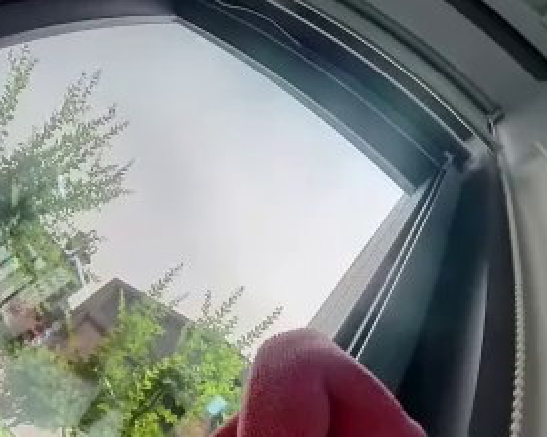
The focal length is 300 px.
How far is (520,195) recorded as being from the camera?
31.2 cm

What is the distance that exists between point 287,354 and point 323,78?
1.725ft

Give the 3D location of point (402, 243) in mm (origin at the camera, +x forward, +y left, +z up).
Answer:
(270, -120, -19)

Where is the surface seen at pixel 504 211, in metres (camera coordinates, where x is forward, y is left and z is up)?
(0.294, -0.252, 0.024)

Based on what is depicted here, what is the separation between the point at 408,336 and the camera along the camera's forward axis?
16.1cm

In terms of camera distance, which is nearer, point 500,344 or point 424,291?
point 500,344

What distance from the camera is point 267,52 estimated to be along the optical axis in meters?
0.572

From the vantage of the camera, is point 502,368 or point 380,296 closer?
point 502,368

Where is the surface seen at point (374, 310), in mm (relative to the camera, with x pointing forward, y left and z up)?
(186, -68, -58)

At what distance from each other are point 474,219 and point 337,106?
0.341 metres

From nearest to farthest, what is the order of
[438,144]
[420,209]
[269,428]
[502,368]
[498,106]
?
[269,428]
[502,368]
[420,209]
[438,144]
[498,106]

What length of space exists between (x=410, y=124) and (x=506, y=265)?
0.334 meters

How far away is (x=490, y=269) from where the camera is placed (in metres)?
0.197

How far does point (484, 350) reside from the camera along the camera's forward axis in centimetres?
13.2

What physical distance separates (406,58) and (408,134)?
0.566ft

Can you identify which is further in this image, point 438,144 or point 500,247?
point 438,144

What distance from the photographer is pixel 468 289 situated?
0.616ft

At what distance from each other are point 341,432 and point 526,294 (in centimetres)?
18.7

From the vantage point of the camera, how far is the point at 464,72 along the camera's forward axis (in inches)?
36.51

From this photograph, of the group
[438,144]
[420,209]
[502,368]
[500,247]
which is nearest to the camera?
[502,368]

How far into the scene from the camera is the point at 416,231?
0.280 m

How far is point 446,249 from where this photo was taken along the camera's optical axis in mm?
251

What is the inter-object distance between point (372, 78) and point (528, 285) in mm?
421
